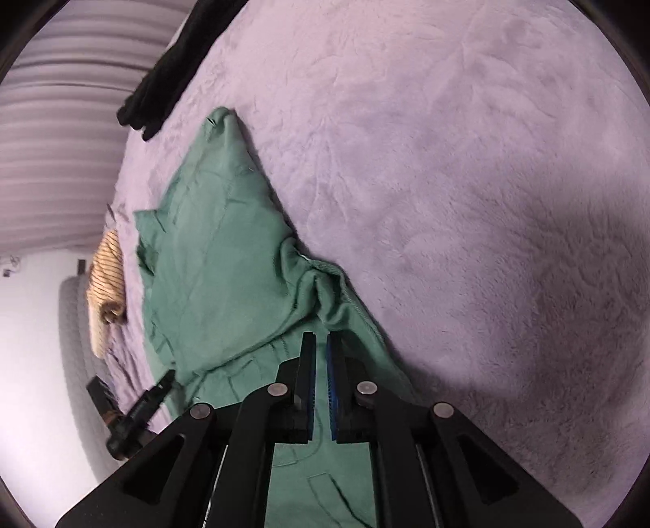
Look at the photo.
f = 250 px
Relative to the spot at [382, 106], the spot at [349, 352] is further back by 1.0 inches.
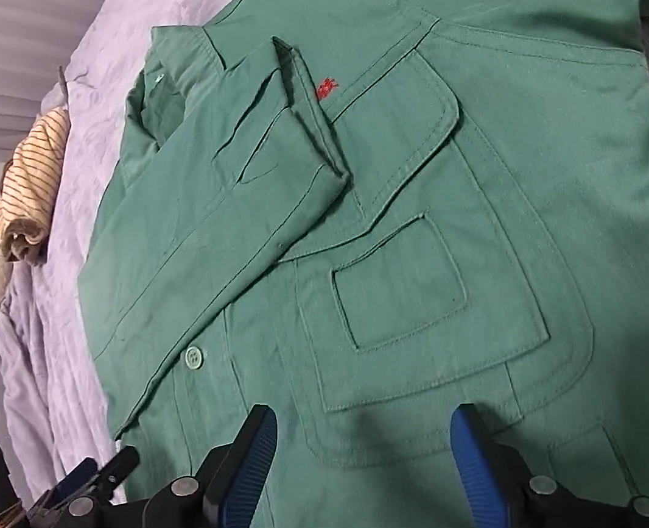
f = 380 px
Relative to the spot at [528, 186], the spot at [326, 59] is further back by 2.8 inches.
